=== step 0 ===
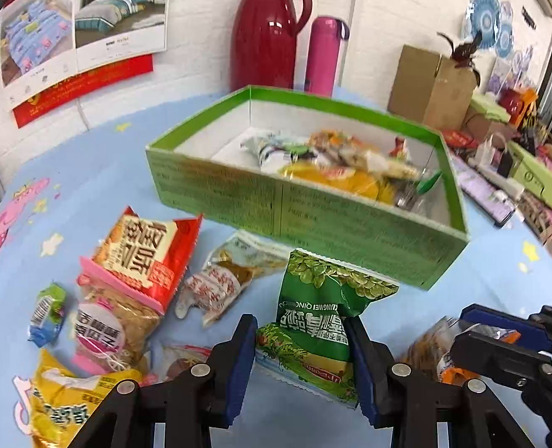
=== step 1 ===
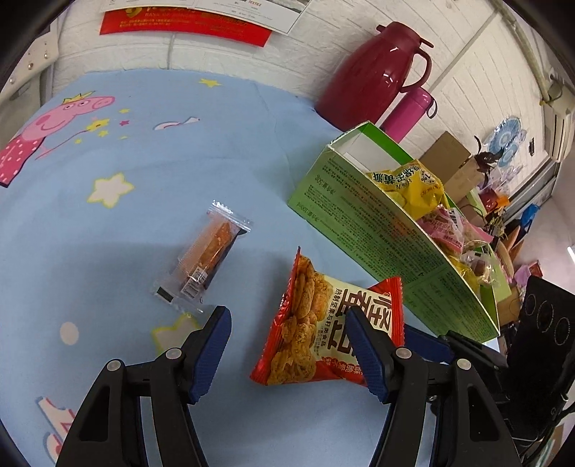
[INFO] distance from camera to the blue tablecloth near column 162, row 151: 17 centimetres
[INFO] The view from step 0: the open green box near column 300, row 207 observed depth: 19 centimetres
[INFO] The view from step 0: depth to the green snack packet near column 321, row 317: 9 centimetres
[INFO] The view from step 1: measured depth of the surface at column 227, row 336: 11 centimetres
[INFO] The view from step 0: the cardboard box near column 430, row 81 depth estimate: 57 centimetres
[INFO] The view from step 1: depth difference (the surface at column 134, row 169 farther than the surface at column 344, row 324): 3 centimetres
